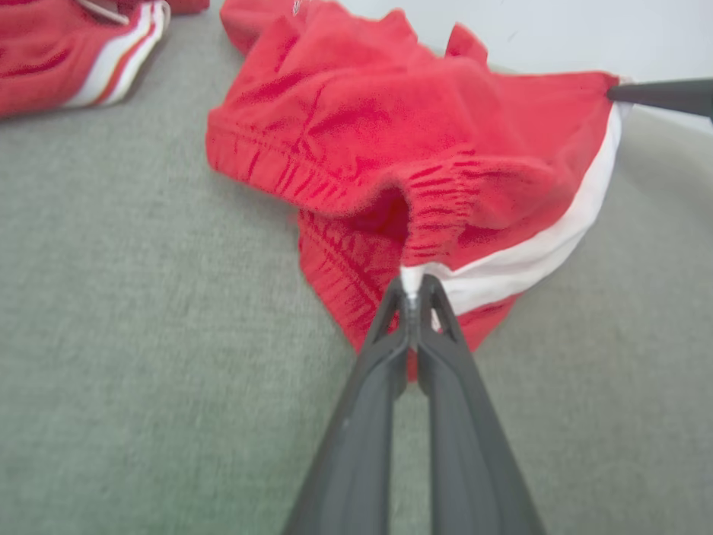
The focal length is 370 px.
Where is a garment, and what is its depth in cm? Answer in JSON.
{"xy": [330, 128], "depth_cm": 14.2}
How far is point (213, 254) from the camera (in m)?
0.14
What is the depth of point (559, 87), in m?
0.29
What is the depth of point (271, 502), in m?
0.10
